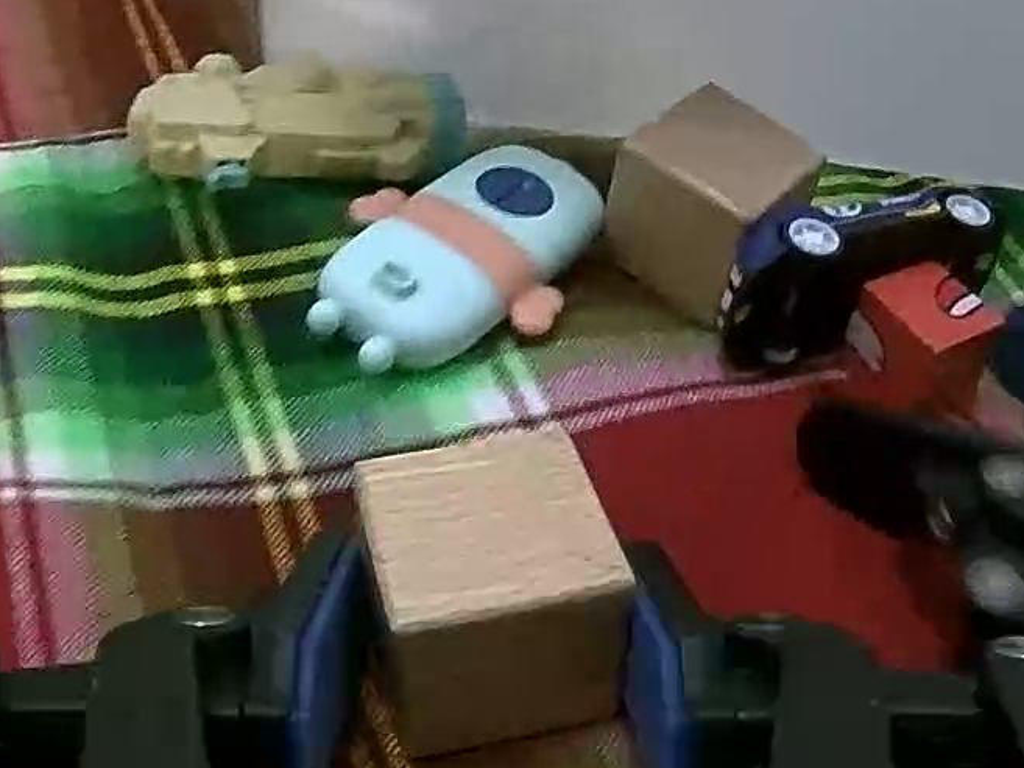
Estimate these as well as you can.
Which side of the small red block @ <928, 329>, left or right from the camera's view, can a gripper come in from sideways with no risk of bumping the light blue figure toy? right
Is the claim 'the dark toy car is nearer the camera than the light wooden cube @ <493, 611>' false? yes
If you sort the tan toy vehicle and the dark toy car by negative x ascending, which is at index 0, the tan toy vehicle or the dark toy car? the dark toy car
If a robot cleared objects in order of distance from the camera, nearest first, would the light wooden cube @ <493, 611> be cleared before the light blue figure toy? yes
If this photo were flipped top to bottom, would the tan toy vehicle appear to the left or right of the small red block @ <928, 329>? left
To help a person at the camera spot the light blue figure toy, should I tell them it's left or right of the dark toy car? left
